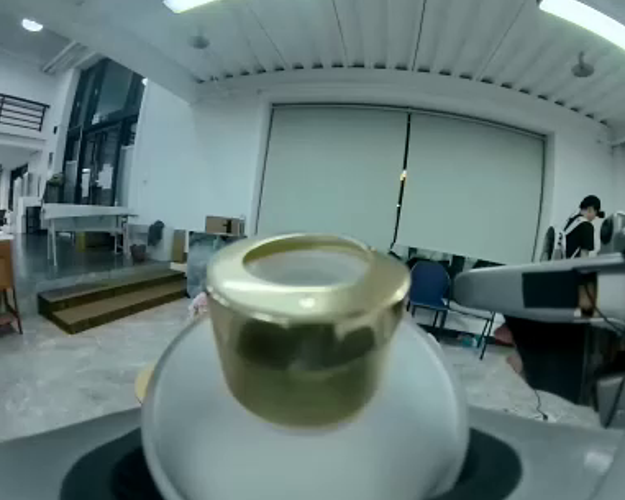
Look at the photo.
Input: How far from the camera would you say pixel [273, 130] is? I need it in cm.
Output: 295.4 centimetres
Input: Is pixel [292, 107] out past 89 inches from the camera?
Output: Yes
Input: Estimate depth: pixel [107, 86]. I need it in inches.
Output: 149.8 inches
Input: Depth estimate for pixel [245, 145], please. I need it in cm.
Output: 285.8 centimetres
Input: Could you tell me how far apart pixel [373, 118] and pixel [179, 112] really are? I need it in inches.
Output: 103.9 inches
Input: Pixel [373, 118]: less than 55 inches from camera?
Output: No
